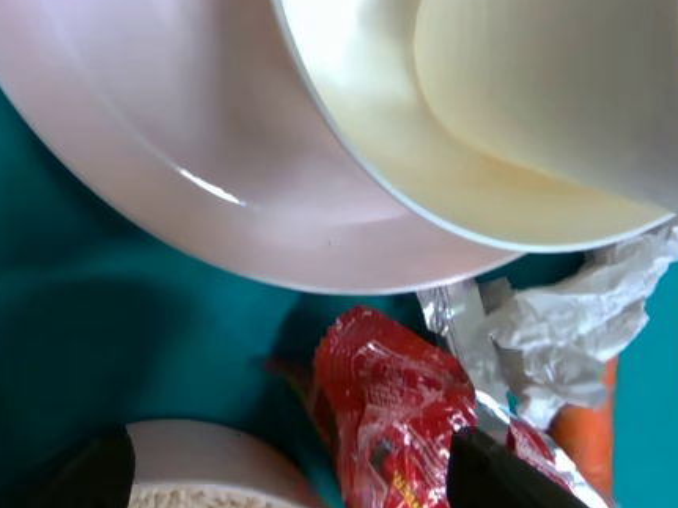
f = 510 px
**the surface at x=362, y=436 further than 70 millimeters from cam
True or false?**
true

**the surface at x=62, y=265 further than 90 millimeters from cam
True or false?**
true

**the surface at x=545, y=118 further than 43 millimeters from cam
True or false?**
true

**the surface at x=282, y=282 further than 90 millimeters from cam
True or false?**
true

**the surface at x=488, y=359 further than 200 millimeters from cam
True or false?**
false

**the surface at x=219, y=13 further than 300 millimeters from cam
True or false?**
false

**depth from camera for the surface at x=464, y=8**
104 millimeters

